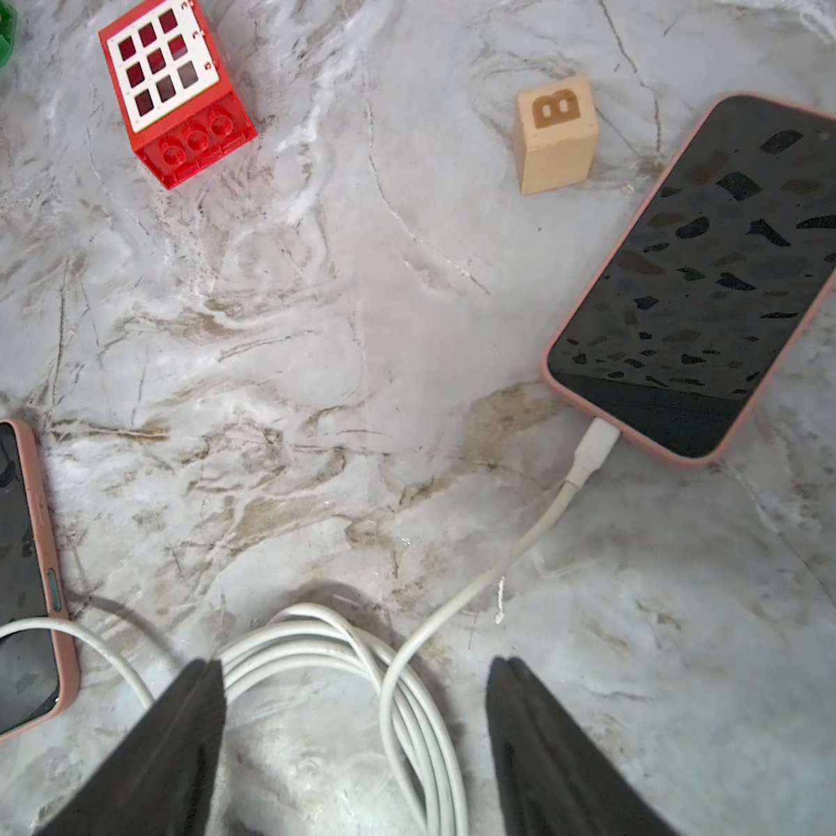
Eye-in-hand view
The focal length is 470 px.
Find which of the red block at (184,114) and the pink-cased phone at (570,396) is closer to the robot's fingertips.
[A] the red block
[B] the pink-cased phone
[B] the pink-cased phone
Tell the distance of the fingers tips to the lettered block at (556,134).
[A] 45.9 cm
[B] 9.6 cm
[C] 4.4 cm
[D] 21.0 cm
[D] 21.0 cm
